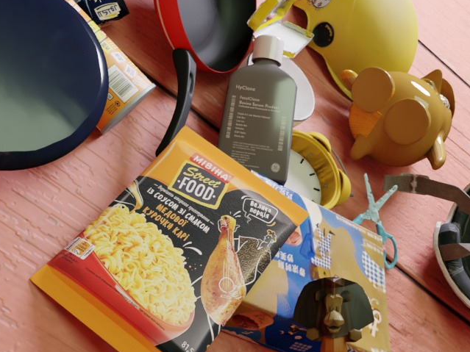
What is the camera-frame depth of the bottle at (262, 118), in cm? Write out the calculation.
Opposite edges: (266, 34), (251, 170)
Physical span across the line of sight ≈ 16.0 cm
Apparent span = sqrt((266 - 251)^2 + (170 - 34)^2) = 137 px
Focal length ≈ 670 px
Distance = focal length * physical span / apparent span = 670 * 16.0 / 137 = 78.2 cm
